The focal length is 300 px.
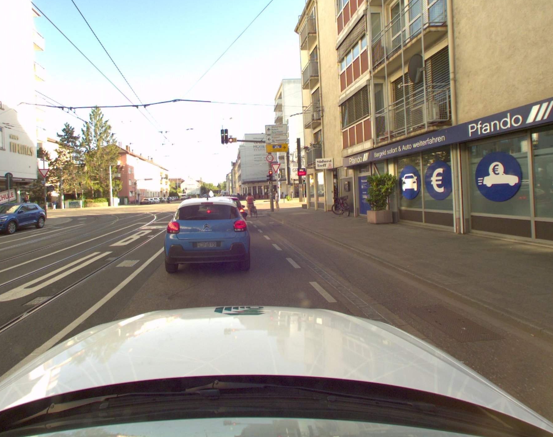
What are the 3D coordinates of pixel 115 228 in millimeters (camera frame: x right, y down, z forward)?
(-7843, 508, 13757)

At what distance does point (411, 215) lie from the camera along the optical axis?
37.4 feet

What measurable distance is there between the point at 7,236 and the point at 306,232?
14.0 meters

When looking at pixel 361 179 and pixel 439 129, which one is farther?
pixel 361 179

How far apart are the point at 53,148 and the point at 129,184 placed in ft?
58.5

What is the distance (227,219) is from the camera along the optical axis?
19.0ft

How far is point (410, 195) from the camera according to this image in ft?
37.4

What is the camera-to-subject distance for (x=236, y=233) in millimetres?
5796

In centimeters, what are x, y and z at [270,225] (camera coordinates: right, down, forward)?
(-37, 31, 1461)

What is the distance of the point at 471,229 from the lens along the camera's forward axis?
890cm

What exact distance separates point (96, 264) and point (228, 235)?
3417mm

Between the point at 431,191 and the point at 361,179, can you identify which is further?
the point at 361,179

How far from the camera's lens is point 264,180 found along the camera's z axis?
74.1 m

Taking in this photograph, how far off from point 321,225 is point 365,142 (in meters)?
3.77

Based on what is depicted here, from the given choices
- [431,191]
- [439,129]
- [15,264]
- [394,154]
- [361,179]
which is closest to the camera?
[15,264]

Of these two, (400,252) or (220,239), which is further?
(400,252)

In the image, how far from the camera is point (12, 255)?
7.62 meters

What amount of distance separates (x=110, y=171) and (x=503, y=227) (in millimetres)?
61690

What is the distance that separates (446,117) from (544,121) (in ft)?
9.88

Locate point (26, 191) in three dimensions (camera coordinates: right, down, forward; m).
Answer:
(-47.31, -4.82, 50.62)

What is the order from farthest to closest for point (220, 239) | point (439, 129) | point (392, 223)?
point (392, 223) → point (439, 129) → point (220, 239)

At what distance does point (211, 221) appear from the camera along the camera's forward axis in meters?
5.67

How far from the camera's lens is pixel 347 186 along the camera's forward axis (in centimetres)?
1649
